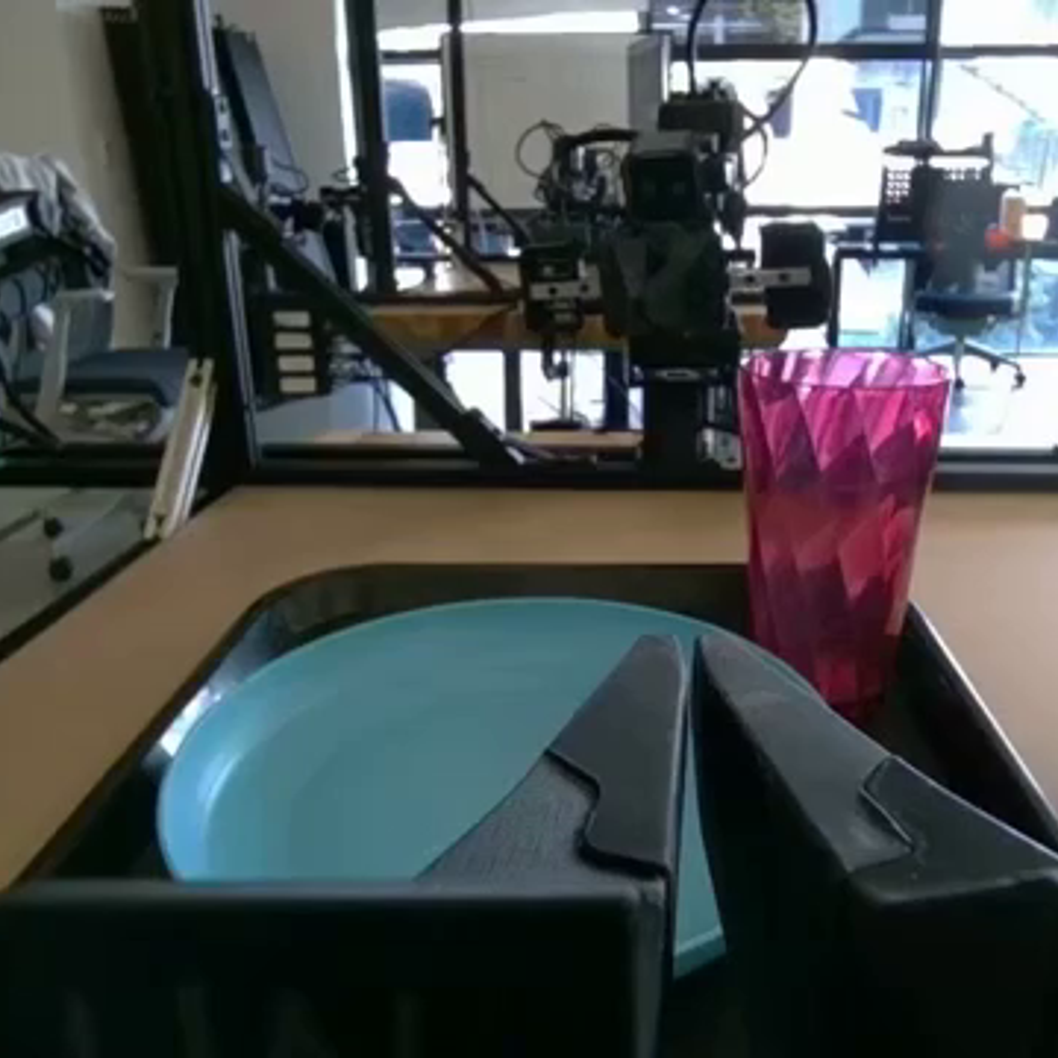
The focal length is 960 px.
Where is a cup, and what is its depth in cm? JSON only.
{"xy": [839, 407], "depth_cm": 38.0}
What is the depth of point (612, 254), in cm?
55.0
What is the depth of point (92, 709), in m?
0.469
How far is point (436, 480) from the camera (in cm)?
79.8
